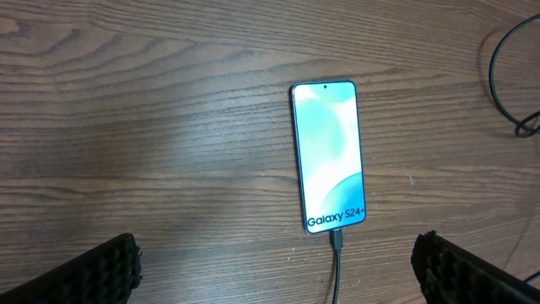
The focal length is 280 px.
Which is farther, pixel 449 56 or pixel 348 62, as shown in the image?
pixel 449 56

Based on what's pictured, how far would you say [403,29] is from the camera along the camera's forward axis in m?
0.322

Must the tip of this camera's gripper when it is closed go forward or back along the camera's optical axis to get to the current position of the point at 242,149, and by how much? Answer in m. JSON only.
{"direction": "forward", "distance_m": 0.173}

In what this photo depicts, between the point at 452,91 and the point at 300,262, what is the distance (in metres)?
0.288

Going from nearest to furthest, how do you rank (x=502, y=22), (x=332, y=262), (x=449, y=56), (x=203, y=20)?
(x=203, y=20)
(x=332, y=262)
(x=449, y=56)
(x=502, y=22)

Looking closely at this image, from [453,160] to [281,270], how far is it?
0.266m

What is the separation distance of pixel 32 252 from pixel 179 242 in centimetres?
11.3

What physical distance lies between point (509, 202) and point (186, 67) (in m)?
0.475

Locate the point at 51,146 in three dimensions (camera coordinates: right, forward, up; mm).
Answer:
(-177, 219, 5)

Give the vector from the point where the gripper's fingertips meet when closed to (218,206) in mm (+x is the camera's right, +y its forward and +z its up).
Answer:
(-49, 169, -18)

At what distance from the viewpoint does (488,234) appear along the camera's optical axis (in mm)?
387

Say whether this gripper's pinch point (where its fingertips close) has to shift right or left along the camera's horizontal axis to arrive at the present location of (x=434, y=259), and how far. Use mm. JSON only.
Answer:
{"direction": "right", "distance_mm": 52}

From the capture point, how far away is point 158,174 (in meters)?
0.245

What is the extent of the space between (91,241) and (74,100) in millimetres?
119

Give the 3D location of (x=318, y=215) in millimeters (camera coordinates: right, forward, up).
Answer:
(50, 288, -66)

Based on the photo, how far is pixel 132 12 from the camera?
9.12 inches

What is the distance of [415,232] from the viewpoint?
13.52 inches

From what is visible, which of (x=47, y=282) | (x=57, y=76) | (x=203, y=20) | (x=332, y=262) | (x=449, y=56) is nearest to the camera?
(x=47, y=282)

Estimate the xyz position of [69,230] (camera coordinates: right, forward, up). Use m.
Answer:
(-0.167, 0.226, -0.065)

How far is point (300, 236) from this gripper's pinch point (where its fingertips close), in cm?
20.8

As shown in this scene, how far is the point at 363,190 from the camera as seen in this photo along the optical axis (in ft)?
0.993

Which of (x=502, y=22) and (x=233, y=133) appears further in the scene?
(x=502, y=22)

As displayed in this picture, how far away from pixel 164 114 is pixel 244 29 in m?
0.110

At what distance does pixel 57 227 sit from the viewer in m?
0.223

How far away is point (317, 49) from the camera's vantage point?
0.288m

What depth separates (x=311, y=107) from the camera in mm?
278

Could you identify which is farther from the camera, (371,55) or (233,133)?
(371,55)
